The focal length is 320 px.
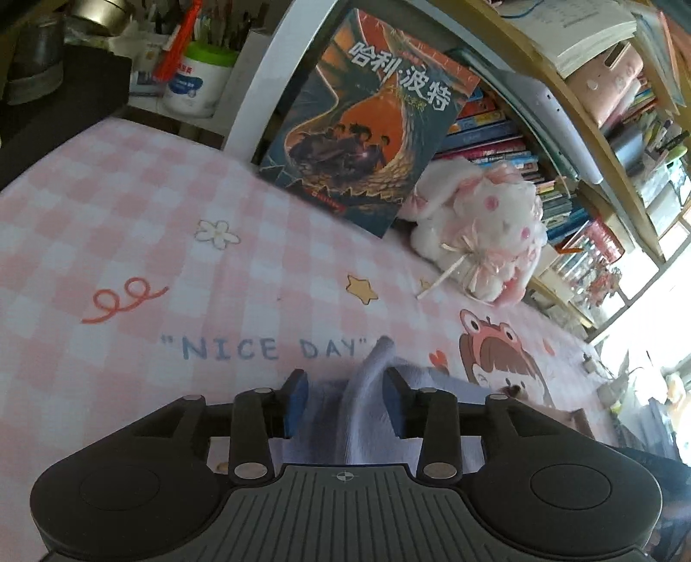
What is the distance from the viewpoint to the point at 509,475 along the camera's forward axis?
54 millimetres

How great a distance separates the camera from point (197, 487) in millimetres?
52

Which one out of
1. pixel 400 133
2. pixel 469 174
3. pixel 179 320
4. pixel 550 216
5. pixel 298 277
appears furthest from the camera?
pixel 550 216

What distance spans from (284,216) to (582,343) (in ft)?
2.51

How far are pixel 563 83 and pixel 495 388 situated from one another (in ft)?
1.34

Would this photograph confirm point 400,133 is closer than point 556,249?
Yes

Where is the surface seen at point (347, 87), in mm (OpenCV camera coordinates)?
(1, -225, 292)

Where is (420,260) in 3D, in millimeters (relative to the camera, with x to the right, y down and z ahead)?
(96, -49, 411)

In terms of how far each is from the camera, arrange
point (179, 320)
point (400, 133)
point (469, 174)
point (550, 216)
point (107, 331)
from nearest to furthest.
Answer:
1. point (107, 331)
2. point (179, 320)
3. point (400, 133)
4. point (469, 174)
5. point (550, 216)

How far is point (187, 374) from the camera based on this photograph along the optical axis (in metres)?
0.16

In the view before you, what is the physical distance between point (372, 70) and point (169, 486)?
0.37 metres

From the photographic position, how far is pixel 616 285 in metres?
0.61

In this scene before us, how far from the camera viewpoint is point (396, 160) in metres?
0.33

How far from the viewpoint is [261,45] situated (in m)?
0.30

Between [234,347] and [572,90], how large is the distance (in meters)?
0.52

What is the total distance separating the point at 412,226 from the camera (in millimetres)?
411

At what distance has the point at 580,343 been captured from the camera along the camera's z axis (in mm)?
643

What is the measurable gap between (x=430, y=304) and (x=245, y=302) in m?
0.21

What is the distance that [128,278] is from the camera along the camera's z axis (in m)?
0.18

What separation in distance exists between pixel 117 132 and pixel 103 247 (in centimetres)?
19.5

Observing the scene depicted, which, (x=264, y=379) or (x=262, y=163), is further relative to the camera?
(x=262, y=163)

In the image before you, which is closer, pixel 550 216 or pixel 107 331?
pixel 107 331

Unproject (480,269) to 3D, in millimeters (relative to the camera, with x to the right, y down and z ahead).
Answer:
(174, -37, 397)
